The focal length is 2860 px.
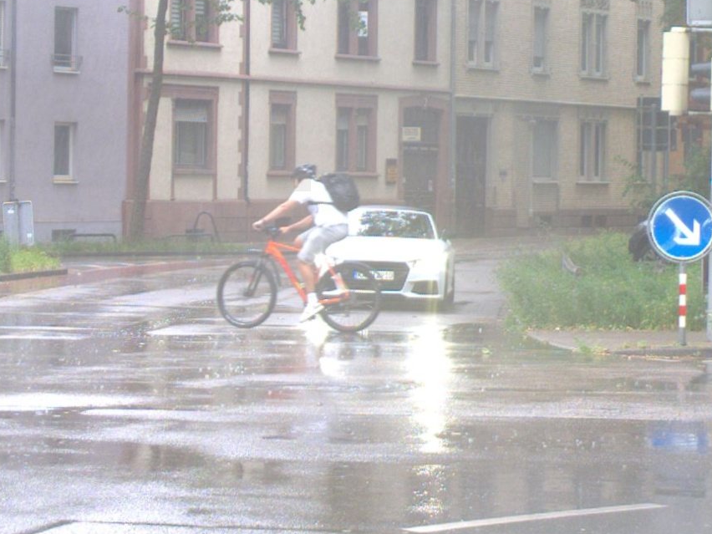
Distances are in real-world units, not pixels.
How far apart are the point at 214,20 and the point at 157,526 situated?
181 ft

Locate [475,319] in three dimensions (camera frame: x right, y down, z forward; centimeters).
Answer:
(141, 62, 3369)

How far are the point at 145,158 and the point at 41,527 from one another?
6076cm

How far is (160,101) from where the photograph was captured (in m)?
72.5

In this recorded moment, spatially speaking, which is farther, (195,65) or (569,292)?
(195,65)

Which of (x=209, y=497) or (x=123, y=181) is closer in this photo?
(x=209, y=497)

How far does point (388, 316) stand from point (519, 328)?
12.9 feet

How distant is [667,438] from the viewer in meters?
27.1

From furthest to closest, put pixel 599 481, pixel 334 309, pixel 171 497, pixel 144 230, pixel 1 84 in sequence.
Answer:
pixel 144 230, pixel 1 84, pixel 334 309, pixel 599 481, pixel 171 497

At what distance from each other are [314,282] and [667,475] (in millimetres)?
5512

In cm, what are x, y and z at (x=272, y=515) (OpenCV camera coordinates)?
(-36, 105, 1227)

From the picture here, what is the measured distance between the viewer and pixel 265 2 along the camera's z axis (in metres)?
76.3

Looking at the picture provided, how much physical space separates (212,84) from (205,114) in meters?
0.80

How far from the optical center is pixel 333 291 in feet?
102

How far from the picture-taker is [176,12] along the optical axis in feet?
239

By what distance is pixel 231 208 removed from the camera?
75.0 metres

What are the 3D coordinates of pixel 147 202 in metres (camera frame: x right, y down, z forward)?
(-5.26, -1.61, 72.29)

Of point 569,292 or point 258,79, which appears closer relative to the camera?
point 569,292

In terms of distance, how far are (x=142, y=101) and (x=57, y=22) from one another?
3.92 m

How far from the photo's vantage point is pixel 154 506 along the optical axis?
41.0 feet

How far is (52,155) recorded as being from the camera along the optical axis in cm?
6890

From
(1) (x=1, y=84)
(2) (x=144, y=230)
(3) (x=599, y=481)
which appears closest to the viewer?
(3) (x=599, y=481)

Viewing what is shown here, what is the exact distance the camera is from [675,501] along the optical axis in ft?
89.0
